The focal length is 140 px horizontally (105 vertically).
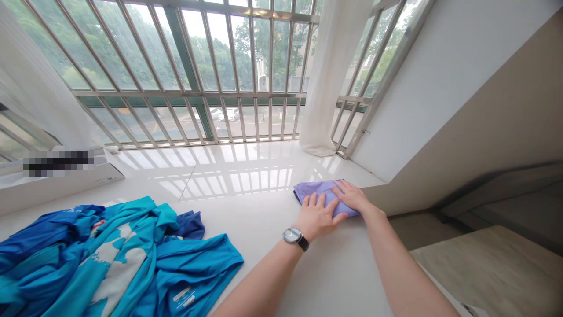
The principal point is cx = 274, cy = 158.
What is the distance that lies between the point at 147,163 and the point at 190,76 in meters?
0.934

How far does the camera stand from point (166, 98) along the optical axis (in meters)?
0.765

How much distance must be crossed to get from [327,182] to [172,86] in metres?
1.062

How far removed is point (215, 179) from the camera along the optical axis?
139.9 centimetres

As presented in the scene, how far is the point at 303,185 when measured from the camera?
0.472 m

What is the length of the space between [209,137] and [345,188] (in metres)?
1.026

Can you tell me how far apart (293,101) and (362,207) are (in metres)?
0.945

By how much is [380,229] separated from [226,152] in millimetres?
1080

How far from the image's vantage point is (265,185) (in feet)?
5.204

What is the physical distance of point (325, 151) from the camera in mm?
890

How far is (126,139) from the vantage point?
90.1cm

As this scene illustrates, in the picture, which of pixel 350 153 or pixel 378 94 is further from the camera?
pixel 350 153

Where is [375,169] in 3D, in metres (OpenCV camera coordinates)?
(0.536, 0.079, 0.721)

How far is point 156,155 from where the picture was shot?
1061mm

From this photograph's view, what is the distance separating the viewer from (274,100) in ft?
3.120

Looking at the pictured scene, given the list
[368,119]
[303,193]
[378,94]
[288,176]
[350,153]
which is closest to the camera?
[303,193]

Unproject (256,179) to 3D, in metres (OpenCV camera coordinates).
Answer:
(-0.191, 0.307, 1.485)

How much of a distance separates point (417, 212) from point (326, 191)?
3.945 feet

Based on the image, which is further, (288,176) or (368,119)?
(288,176)

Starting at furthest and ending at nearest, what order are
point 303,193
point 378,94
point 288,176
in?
point 288,176 → point 378,94 → point 303,193

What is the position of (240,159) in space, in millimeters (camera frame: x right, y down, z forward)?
(-303, 17, 1219)

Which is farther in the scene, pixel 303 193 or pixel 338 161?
pixel 338 161

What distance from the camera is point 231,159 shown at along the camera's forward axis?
121.4 centimetres
